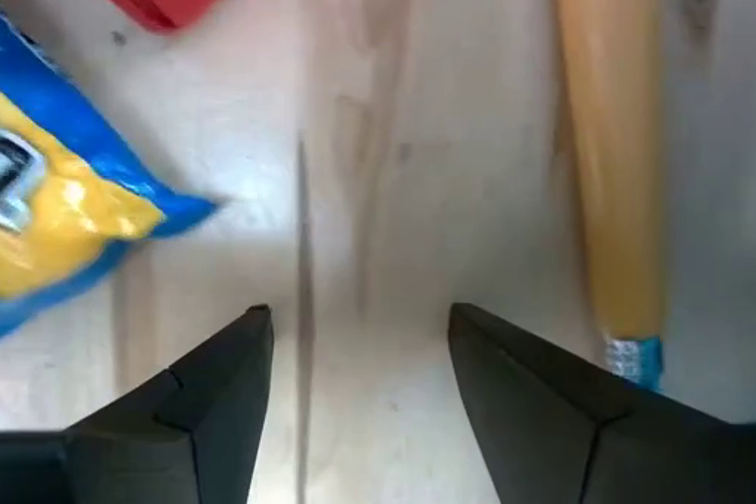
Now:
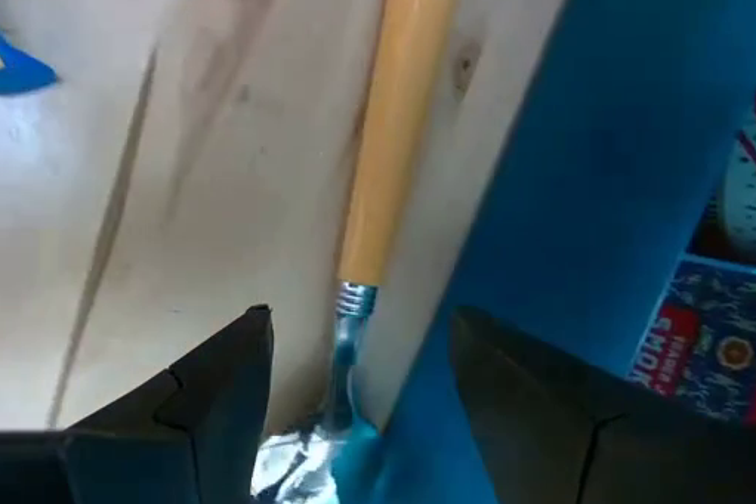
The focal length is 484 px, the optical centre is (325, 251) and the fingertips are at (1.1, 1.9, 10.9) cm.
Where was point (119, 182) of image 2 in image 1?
[301, 277]
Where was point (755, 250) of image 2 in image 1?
out of view
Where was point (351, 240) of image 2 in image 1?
[603, 281]
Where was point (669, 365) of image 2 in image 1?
out of view
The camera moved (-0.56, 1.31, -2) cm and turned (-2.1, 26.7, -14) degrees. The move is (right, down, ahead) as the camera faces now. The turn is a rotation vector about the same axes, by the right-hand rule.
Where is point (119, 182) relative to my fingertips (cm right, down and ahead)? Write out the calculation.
In image 1: (301, 277)
Lens distortion: small
With the camera's turn undone = (301, 277) rotated by (2.1, -26.7, 14) degrees = (49, 223)
Shift in x = 49 - 119 = -70 px
Pixels from centre = 49 - 325 = -276 px
Depth = (focal length * move right - pixels from centre * move ahead) / shift = (484 * (-0.56) - (-276) * (-2)) / (-70) = (-271.04 - 552) / (-70) = -823.04 / (-70) = 11.8 cm
Right of the camera = (x - centre x) * depth / focal length = (119 - 325) * 11.8 / 484 = -5.0 cm
Down from the camera = (y - centre y) * depth / focal length = (182 - 251) * 11.8 / 484 = -1.7 cm
Offset = (right, down, depth) - fingertips = (-5.0, -1.7, 11.8) - (1.1, 1.9, 10.9) = (-6.1, -3.6, 0.9) cm
Is that point where the fingertips would close? no
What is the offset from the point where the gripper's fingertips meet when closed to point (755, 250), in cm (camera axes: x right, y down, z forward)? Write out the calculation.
In image 1: out of view, so can't triangulate
Depth ~ 13.4 cm
Right of the camera ~ 12.1 cm
Down from the camera ~ 0.0 cm
Offset = (right, down, depth) - fingertips = (12.1, 0.0, 13.4) - (1.1, 1.9, 10.9) = (11.0, -1.9, 2.5) cm
Is that point where the fingertips would close? no
